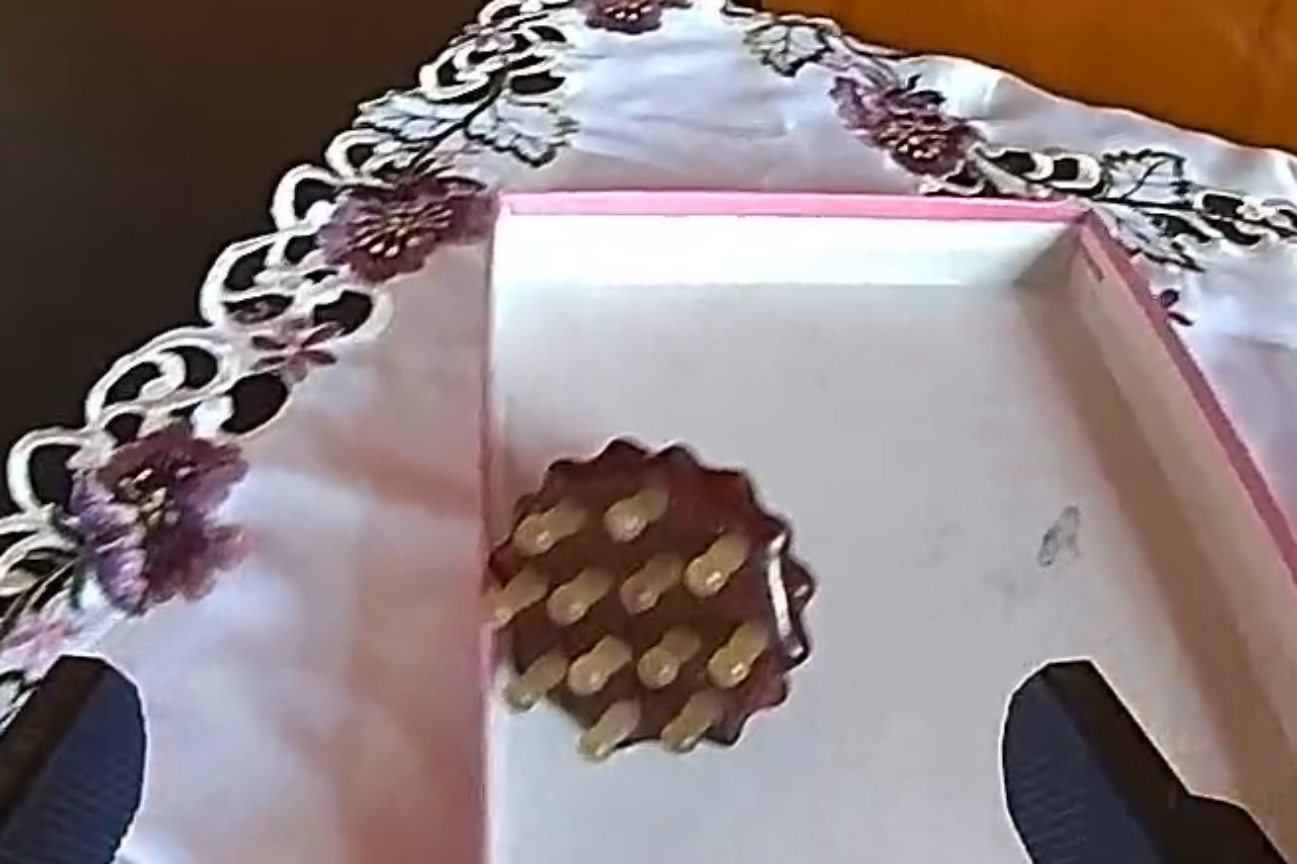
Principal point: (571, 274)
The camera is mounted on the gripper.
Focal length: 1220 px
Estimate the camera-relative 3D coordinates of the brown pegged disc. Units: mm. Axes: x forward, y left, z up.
(222, -15, -55)
